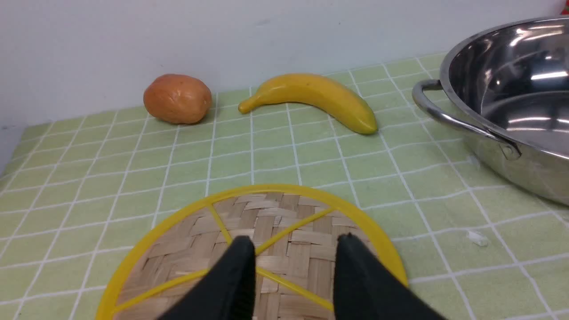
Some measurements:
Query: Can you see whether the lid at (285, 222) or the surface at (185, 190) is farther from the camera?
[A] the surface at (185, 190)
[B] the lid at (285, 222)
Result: A
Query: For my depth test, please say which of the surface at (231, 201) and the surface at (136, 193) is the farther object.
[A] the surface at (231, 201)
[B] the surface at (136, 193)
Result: B
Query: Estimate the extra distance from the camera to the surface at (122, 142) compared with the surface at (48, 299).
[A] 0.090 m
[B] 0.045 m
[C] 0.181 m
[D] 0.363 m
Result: C
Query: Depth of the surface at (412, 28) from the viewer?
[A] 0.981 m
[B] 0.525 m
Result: B
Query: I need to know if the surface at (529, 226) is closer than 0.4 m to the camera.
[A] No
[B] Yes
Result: B
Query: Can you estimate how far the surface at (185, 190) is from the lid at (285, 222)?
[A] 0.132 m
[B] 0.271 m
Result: A
